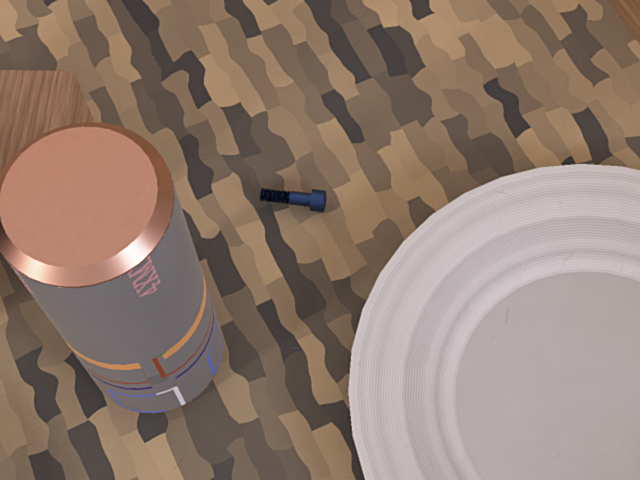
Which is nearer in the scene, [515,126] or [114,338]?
[114,338]

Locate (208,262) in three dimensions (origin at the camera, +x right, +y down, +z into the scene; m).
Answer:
(-0.046, 0.009, 0.436)

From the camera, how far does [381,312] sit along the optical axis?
0.406 metres

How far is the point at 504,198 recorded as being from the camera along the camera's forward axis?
0.426 metres

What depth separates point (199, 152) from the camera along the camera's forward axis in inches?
18.07

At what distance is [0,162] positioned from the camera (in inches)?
15.72

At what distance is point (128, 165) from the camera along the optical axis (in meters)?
0.303

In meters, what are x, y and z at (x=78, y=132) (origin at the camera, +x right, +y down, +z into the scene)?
(-0.070, -0.031, 0.308)

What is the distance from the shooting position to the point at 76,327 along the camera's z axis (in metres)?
0.323

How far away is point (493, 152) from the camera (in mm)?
455

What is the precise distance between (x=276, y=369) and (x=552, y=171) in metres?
0.137

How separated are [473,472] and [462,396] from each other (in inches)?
1.16

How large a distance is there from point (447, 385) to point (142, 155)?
163mm

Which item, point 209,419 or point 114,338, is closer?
point 114,338

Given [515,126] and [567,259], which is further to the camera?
[515,126]

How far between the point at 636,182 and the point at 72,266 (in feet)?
0.788

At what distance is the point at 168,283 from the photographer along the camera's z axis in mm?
319
